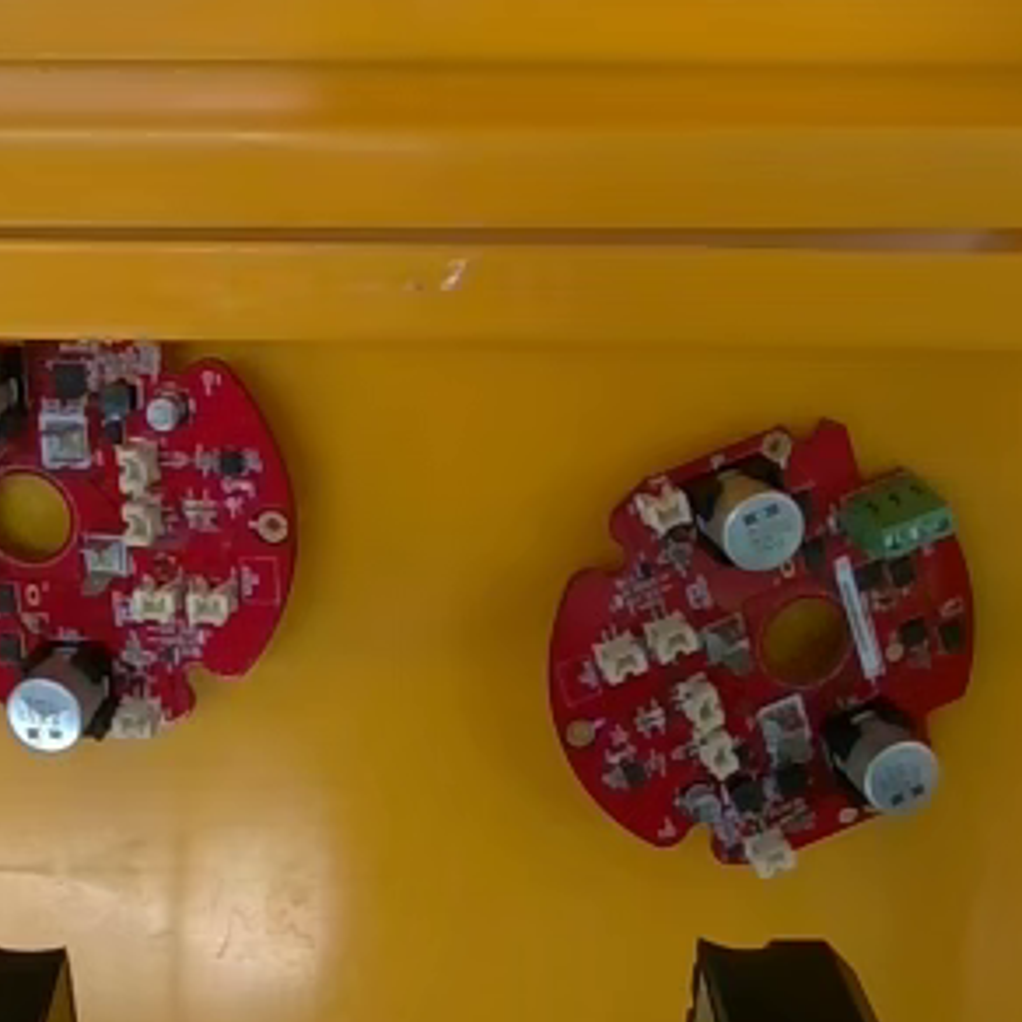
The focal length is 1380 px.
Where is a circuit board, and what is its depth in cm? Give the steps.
Position in the image: (670, 691)
Edges: (627, 828), (877, 478)
Size in pixels = √((877 − 627)² + (828 − 478)²) = 430 px
True size ≈ 8.8 cm
Distance = focal length × true size ÷ size in pixels = 1380 × 8.8 ÷ 430 = 28.2 cm
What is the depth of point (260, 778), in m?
0.29
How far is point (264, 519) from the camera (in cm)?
26.5
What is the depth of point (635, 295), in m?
0.20
